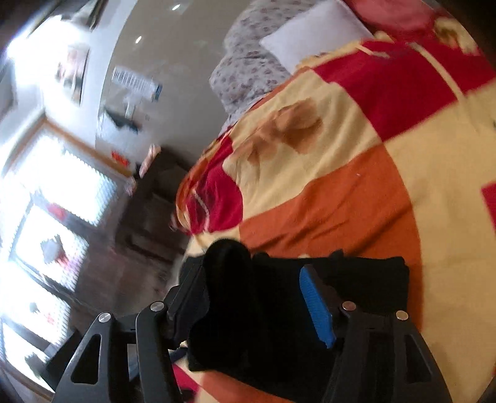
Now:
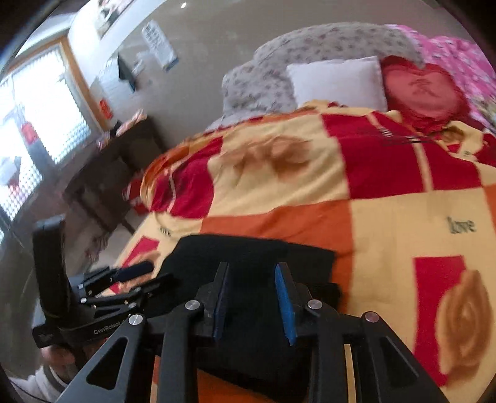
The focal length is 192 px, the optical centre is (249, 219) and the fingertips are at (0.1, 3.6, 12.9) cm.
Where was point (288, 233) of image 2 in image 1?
[330, 209]
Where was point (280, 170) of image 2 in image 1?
[295, 142]
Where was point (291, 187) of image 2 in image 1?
[314, 155]
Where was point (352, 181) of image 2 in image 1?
[374, 120]
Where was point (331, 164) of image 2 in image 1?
[344, 111]
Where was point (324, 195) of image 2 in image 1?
[353, 149]
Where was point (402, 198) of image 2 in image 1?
[438, 117]
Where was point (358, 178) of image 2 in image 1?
[381, 113]
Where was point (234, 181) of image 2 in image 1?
[255, 173]
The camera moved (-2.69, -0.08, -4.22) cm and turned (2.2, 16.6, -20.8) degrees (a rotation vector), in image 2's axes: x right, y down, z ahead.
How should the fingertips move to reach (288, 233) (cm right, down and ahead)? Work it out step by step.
Same point in image 1: (330, 209)
Lens distortion: too large to triangulate
Estimated depth ≈ 25.9 cm
Right of the camera = (x - centre x) · depth / focal length = (288 - 249) · 25.9 / 192 = 5.3 cm
Down from the camera = (y - centre y) · depth / focal length = (233 - 219) · 25.9 / 192 = 1.9 cm
From the fingertips = (right, down, depth) - fingertips = (5.3, 1.9, 25.9) - (0.1, 3.6, 12.9) = (5.2, -1.7, 13.0) cm
If I closed now, would that point be between the fingertips? no
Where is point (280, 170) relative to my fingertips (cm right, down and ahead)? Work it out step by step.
Same point in image 1: (295, 142)
Lens distortion: too large to triangulate
Estimated depth ≈ 30.7 cm
Right of the camera ≈ 5.1 cm
Down from the camera ≈ -8.2 cm
From the fingertips = (right, down, depth) - fingertips = (5.1, -8.2, 30.7) - (0.1, 3.6, 12.9) = (5.0, -11.8, 17.8) cm
If I closed now, would that point be between the fingertips? no
